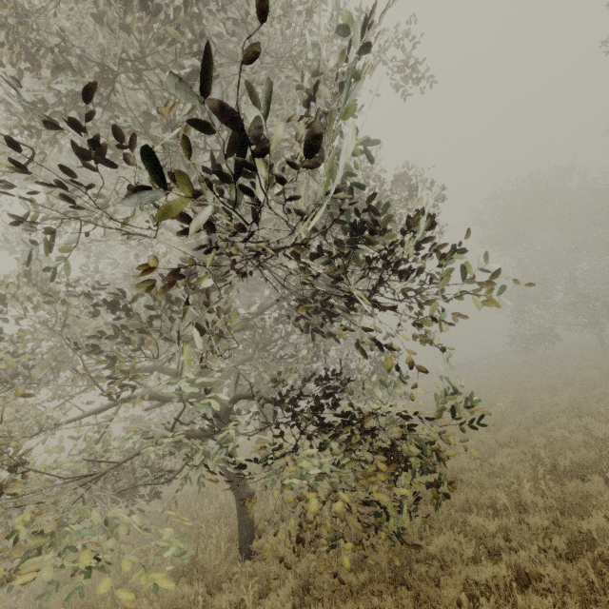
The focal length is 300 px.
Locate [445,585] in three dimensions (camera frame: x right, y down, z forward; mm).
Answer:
(2157, 4293, 4648)

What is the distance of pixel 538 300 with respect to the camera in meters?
26.7

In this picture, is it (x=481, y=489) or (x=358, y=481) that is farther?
(x=481, y=489)

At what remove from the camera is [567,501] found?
19.5 ft

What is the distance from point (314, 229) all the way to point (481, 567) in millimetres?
5415

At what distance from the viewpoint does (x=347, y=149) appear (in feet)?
3.92

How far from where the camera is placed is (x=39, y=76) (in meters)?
2.96

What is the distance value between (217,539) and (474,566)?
5.25 m

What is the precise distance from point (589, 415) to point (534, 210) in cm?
2139

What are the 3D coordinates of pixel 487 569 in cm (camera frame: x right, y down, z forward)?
(266, 385, 442)

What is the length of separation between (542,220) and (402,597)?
104 ft

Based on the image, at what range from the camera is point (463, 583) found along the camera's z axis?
4.50 m

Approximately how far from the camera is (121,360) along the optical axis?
4328mm

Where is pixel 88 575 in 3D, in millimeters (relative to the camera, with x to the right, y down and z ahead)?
(-2074, 2605, 2930)

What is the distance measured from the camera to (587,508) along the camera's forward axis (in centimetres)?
557

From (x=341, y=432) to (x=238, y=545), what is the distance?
4824 mm

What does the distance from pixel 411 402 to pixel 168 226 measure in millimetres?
18225

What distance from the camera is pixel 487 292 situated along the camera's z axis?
10.2 ft

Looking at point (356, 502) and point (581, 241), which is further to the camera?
point (581, 241)

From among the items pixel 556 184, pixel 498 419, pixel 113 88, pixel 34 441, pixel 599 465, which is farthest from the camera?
pixel 34 441

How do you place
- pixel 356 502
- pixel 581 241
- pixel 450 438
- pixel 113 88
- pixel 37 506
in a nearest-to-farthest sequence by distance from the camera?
pixel 113 88, pixel 356 502, pixel 450 438, pixel 37 506, pixel 581 241

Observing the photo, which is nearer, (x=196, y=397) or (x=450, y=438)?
(x=450, y=438)

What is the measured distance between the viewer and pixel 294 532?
6727 millimetres
